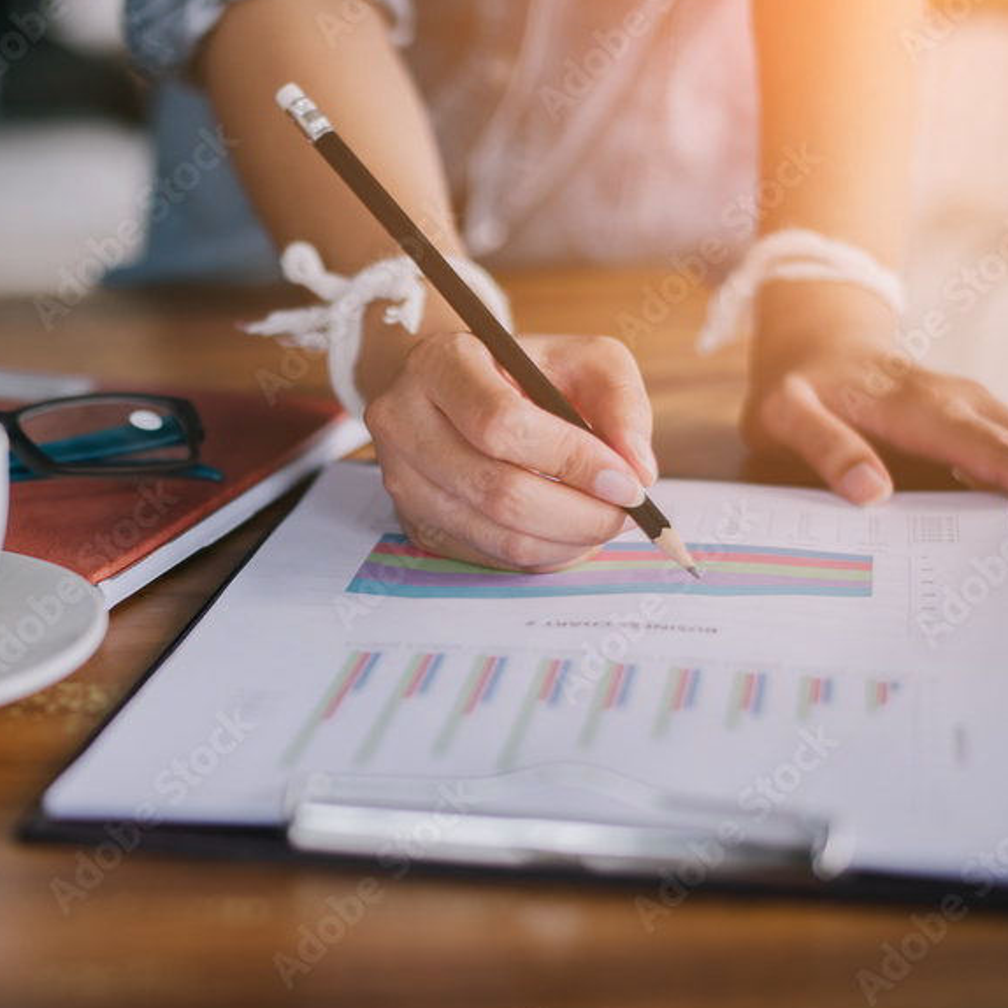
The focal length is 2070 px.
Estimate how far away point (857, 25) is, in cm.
80.4
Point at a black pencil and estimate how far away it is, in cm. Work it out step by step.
Position in the image: (460, 295)
Edge pixels: (281, 88), (699, 573)
Span in pixels = √((699 - 281)² + (573 - 88)²) = 640 px
True span ≈ 18.3 cm
Depth = focal length × true span / span in pixels = 2070 × 18.3 / 640 = 59.2 cm
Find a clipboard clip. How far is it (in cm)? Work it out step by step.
Position in the image: (548, 826)
Edge pixels: (285, 805), (843, 847)
Span in pixels = √((843 - 285)² + (847 - 805)²) = 560 px
True span ≈ 11.6 cm
Depth = focal length × true span / span in pixels = 2070 × 11.6 / 560 = 42.9 cm
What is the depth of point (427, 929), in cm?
40.8
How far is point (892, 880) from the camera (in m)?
0.411
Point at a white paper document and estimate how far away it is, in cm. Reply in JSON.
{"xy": [626, 675], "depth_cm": 49.0}
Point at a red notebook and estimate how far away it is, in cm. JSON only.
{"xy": [157, 504], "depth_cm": 61.8}
